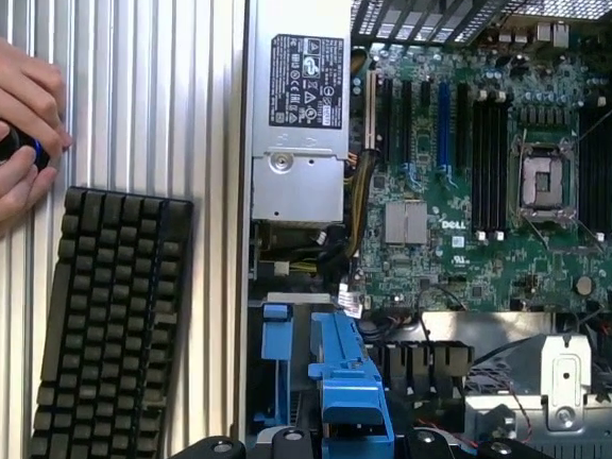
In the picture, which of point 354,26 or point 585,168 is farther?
point 585,168

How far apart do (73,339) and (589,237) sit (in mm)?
552

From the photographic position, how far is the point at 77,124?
0.45 metres

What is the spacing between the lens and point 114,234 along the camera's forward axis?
16.24 inches

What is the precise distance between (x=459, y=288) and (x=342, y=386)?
36.8cm

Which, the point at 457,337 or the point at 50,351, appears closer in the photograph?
the point at 50,351

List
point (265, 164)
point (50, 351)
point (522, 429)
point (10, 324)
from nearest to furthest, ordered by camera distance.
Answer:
point (265, 164) < point (522, 429) < point (50, 351) < point (10, 324)

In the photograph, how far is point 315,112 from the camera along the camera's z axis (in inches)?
11.45

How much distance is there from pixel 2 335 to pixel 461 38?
56.9cm

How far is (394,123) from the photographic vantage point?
44.5 cm

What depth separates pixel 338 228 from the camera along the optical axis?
36.3cm

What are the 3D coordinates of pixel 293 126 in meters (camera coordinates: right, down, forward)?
(-0.008, -0.070, 0.289)

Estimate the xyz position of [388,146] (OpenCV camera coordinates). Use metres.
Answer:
(0.086, -0.087, 0.435)

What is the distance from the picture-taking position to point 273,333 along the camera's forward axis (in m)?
0.29

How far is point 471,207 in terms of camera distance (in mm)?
448

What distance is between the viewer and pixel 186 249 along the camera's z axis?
0.43 m

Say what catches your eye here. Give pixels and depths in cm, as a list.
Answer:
- black keyboard [108,333]: 40.7 cm
- motherboard [487,184]: 44.8 cm

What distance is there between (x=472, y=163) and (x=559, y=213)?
0.11 meters
